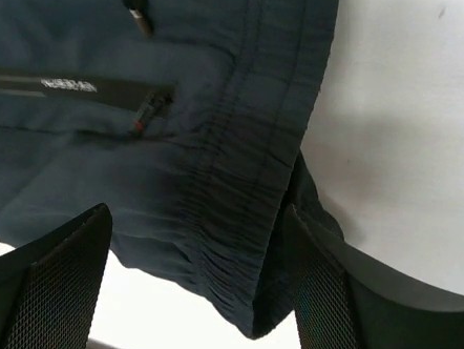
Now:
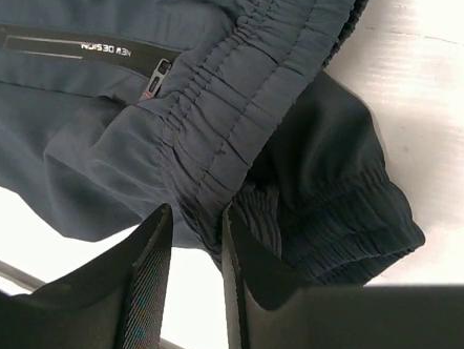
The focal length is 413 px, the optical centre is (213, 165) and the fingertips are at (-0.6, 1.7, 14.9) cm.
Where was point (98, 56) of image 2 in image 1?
[63, 93]
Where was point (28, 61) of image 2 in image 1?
out of view
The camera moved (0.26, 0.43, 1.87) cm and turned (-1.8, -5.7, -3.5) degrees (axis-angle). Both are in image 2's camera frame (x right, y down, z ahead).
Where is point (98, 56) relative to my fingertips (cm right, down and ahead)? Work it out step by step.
In image 1: (63, 93)
Lens distortion: small, but there's too little parallax to triangulate reliably
Depth by eye ≈ 21.5 cm
Right of the camera = (x - centre x) × depth / focal length = (98 - 213) × 21.5 / 413 = -6.0 cm
Down from the camera = (y - centre y) × depth / focal length = (56 - 165) × 21.5 / 413 = -5.7 cm
Offset = (right, down, depth) - fingertips = (-6.0, -5.7, 21.5) - (-0.6, 1.7, 14.9) = (-5.4, -7.4, 6.6) cm
Between the fingers? no
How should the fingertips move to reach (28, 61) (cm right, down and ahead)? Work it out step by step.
In image 1: out of view, so can't triangulate
Depth by eye ≈ 23.6 cm
Right of the camera = (x - centre x) × depth / focal length = (28 - 213) × 23.6 / 413 = -10.6 cm
Down from the camera = (y - centre y) × depth / focal length = (61 - 165) × 23.6 / 413 = -5.9 cm
Offset = (right, down, depth) - fingertips = (-10.6, -5.9, 23.6) - (-0.6, 1.7, 14.9) = (-10.0, -7.6, 8.7) cm
Between the fingers? no
